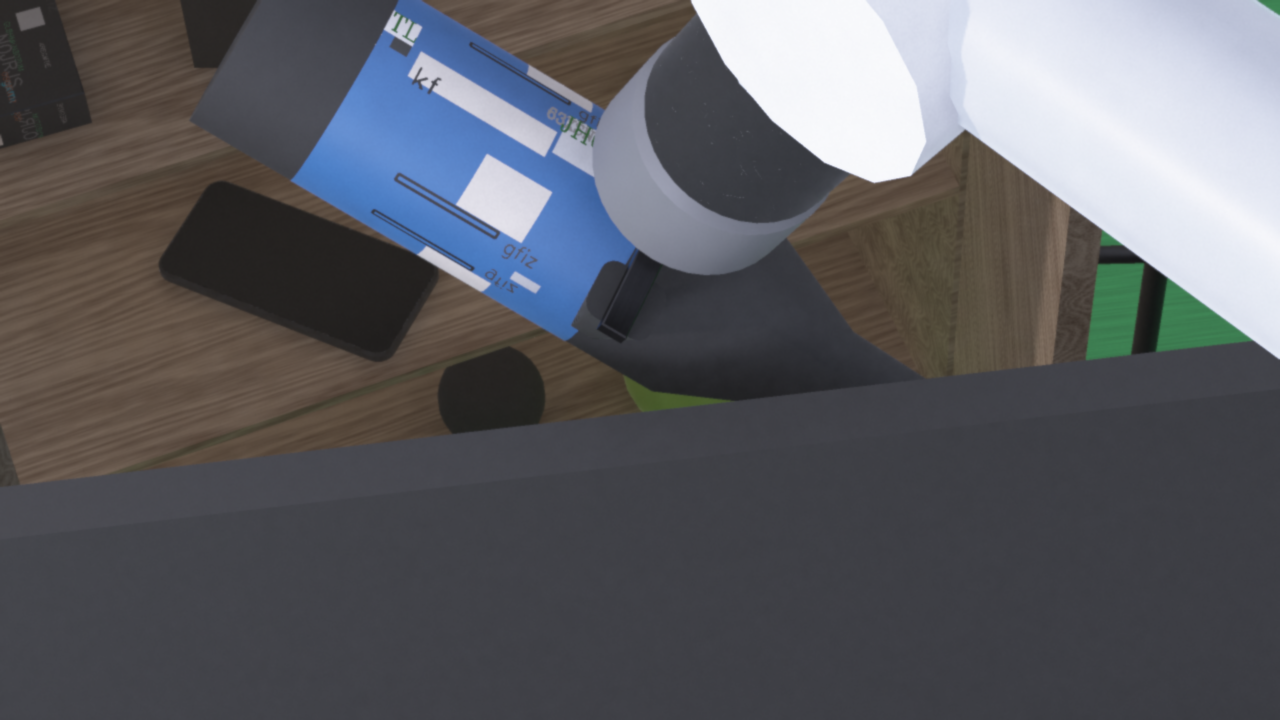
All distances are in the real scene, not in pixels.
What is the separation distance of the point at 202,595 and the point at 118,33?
0.682m

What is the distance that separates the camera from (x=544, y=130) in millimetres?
1286

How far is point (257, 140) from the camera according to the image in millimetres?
1285

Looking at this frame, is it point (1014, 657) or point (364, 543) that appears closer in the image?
point (364, 543)

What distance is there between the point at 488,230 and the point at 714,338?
3.37 inches

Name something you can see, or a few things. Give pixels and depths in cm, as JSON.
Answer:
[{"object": "bottle", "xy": [507, 192], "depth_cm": 128.0}]

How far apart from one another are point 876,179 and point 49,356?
109.7cm

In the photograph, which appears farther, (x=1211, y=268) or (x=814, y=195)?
(x=814, y=195)

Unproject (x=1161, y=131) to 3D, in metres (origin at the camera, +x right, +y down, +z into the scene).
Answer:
(0.136, -0.060, 0.992)

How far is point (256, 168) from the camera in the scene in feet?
7.144

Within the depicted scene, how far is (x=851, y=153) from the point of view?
1091 mm

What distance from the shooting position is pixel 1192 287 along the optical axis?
3.302 ft

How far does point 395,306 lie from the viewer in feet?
6.933

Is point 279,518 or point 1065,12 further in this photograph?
point 279,518

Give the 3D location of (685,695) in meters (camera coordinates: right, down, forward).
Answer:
(0.017, 0.123, 1.393)

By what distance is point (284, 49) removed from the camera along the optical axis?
1.267 metres

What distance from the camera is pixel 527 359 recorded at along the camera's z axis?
7.668 ft

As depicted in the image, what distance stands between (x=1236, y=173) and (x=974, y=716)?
49.5 centimetres
